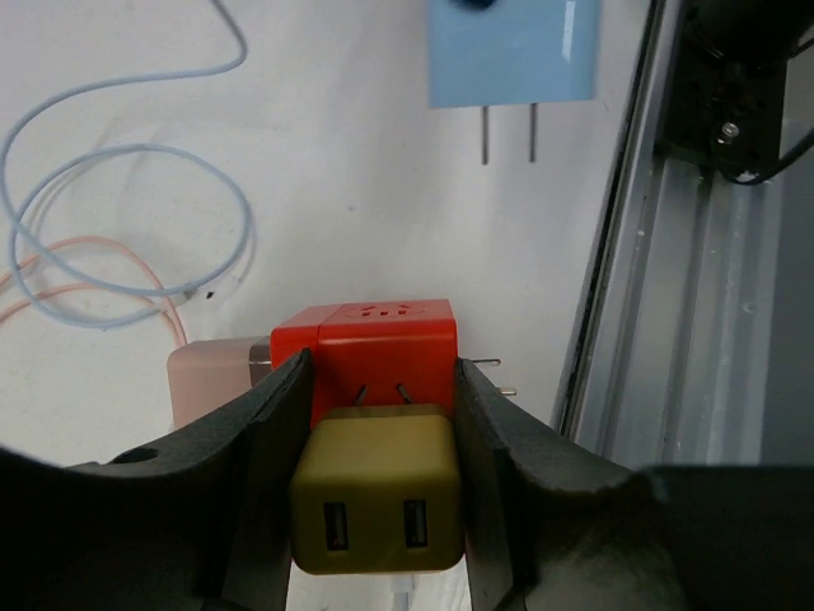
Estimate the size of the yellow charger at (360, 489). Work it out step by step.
Actual size ≈ 3.7 cm
Edge pixels: (289, 492), (460, 487)
Apparent size = √((460 − 289)² + (492 − 487)²) = 171 px
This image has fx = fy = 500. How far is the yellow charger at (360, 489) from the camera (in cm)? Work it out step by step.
Distance = focal length × actual size ÷ apparent size = 500 × 3.7 ÷ 171 = 10.8 cm
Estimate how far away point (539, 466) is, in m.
0.07
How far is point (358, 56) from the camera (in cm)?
32.5
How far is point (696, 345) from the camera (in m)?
0.26
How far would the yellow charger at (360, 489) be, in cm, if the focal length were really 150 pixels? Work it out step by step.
Distance = focal length × actual size ÷ apparent size = 150 × 3.7 ÷ 171 = 3.2 cm
